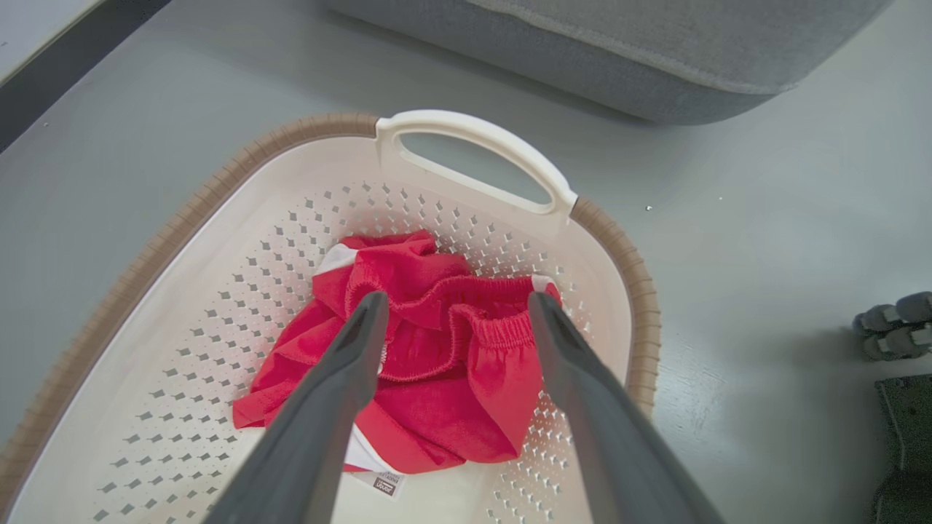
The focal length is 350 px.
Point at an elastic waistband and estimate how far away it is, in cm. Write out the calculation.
Position in the image: (467, 330)
Edge pixels: (443, 280), (468, 361)
Apparent size = sqrt((468 - 443)^2 + (361 - 280)^2) = 85 px
Actual size ≈ 5.8 cm
Distance = focal length * actual size / apparent size = 350 * 5.8 / 85 = 23.9 cm
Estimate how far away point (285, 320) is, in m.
0.28
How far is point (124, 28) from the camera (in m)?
0.46
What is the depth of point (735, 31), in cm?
24.8
